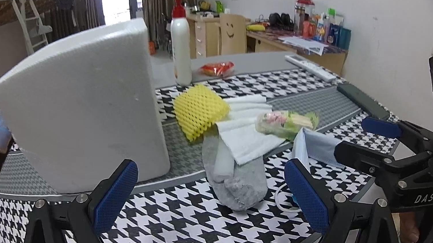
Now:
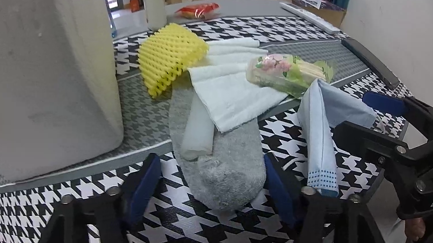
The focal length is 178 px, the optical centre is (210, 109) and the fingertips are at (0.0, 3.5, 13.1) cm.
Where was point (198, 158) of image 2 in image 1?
[224, 180]
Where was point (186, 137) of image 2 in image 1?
[216, 167]
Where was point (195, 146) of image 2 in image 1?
[222, 172]
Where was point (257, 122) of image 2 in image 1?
[262, 159]
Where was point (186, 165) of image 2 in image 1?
[215, 185]
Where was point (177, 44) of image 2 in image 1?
[207, 104]
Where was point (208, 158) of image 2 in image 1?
[232, 178]
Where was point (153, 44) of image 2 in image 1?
[186, 100]
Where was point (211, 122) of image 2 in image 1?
[232, 158]
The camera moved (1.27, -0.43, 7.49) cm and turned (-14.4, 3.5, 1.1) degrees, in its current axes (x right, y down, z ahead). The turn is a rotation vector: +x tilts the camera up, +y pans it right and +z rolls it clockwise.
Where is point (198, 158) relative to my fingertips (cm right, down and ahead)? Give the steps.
Match in image 1: (224, 180)
Lens distortion: too large to triangulate
Depth: about 11.6 cm
Right of the camera: about -0.9 cm
Down from the camera: about 3.4 cm
Offset = (right, down, depth) - fingertips = (-0.9, 3.4, 11.6) - (0.0, 3.5, 13.1) = (-0.9, -0.1, -1.5) cm
Between the fingers? yes
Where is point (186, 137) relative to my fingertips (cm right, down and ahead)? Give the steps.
Match in image 1: (216, 167)
Lens distortion: small
Without the rotation = (216, 167) rotated by (14.4, -3.5, -1.1) degrees = (206, 120)
Shift in x = 206 - 186 = 20 px
Pixels from centre = 206 - 210 = -4 px
Depth = (focal length * move right - pixels from centre * move ahead) / shift = (178 * 1.27 - (-4) * 7.49) / 20 = (226.06 - (-29.96)) / 20 = 256.02 / 20 = 12.8 cm
Right of the camera = (x - centre x) * depth / focal length = (186 - 210) * 12.8 / 178 = -1.7 cm
Down from the camera = (y - centre y) * depth / focal length = (137 - 109) * 12.8 / 178 = 2.0 cm
Offset = (right, down, depth) - fingertips = (-1.7, 2.0, 12.8) - (0.0, 3.5, 13.1) = (-1.7, -1.5, -0.3) cm
Between the fingers? maybe
